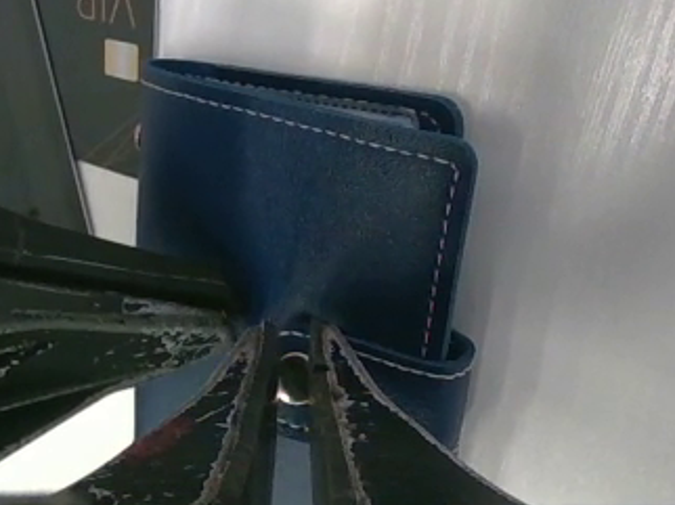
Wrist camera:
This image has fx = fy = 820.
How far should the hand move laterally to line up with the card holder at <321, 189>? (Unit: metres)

0.005 meters right

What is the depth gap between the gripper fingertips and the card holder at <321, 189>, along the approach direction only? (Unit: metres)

0.022 meters

